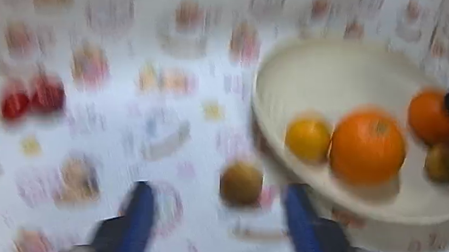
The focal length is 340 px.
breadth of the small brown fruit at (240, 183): 2.4 cm
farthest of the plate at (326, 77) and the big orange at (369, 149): the plate
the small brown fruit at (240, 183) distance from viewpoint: 18.2 cm
